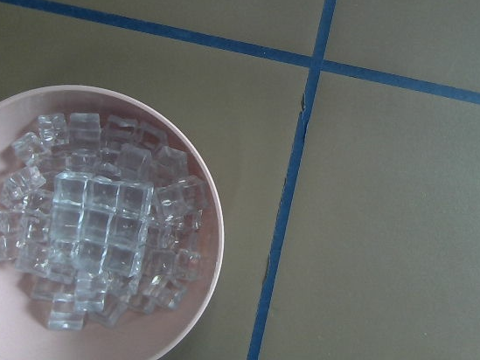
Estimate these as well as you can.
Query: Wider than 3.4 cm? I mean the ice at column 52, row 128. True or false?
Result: false
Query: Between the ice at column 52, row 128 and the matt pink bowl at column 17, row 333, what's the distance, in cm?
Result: roughly 15.6 cm
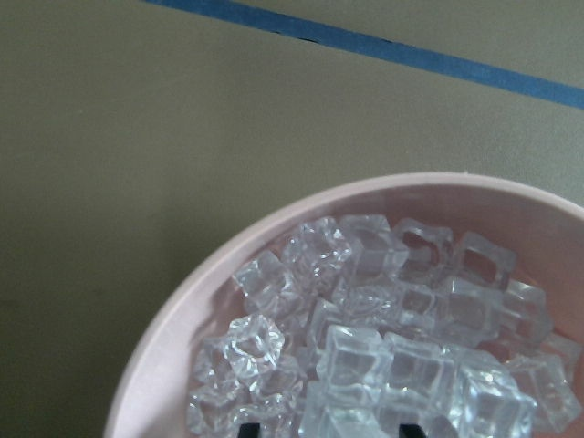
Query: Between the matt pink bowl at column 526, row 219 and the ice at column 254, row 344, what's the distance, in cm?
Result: roughly 11.2 cm
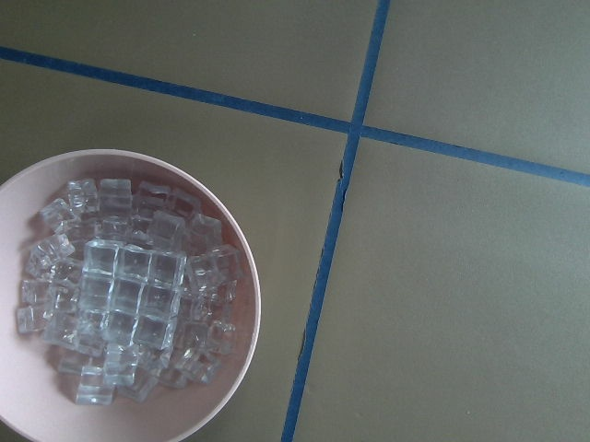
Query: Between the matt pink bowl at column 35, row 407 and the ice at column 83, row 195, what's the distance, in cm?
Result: roughly 15.4 cm
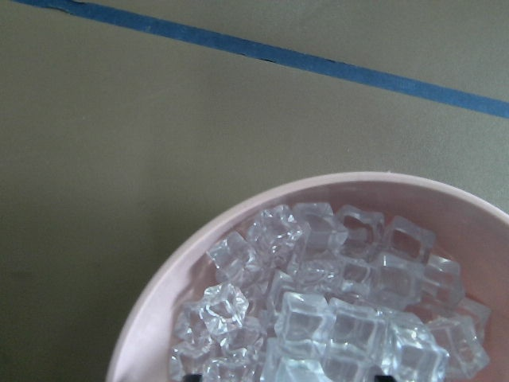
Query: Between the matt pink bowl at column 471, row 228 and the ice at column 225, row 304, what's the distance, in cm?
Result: roughly 12.1 cm
